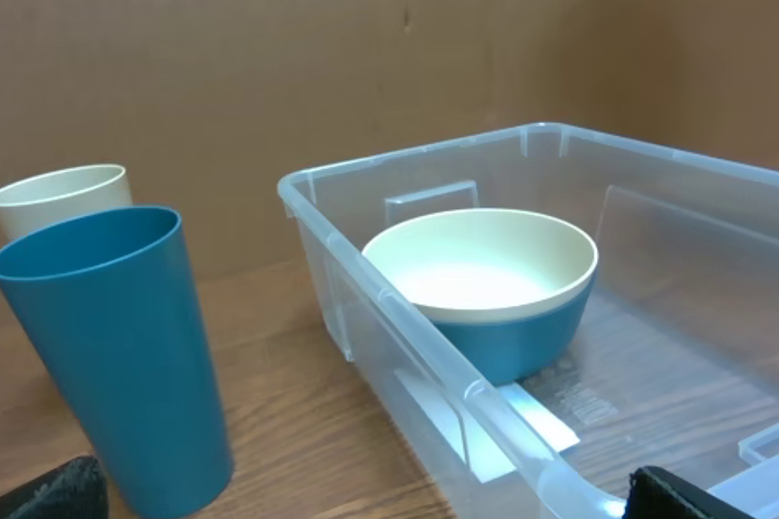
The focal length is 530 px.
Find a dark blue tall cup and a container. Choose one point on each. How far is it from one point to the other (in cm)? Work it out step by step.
Dark blue tall cup: at (94, 279), depth ≈ 22.9 cm
Container: at (719, 379), depth ≈ 36.3 cm
Gap across the image ≈ 36.6 cm
Depth gap = 36.3 - 22.9 = 13.4 cm
Straight-line distance = √(gap across the image² + depth gap²) = √(36.6² + 13.4²) = 39.0 cm
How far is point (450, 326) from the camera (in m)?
0.330
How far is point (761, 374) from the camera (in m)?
0.358
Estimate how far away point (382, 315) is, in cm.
24.7
